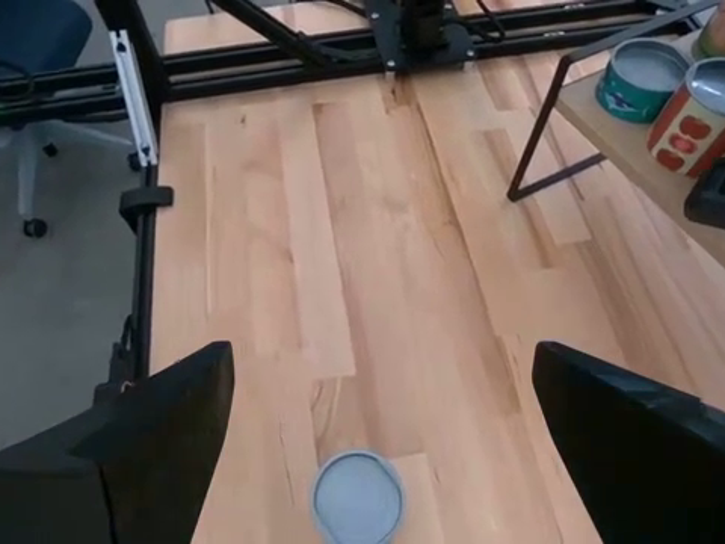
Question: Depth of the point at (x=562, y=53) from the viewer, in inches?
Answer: The depth is 27.2 in.

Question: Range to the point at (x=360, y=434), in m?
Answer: 0.427 m or so.

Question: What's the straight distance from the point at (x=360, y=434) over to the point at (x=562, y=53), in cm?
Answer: It's about 58.9 cm.

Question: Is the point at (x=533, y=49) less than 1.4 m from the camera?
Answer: Yes.

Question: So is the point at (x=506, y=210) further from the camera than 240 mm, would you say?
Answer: Yes.

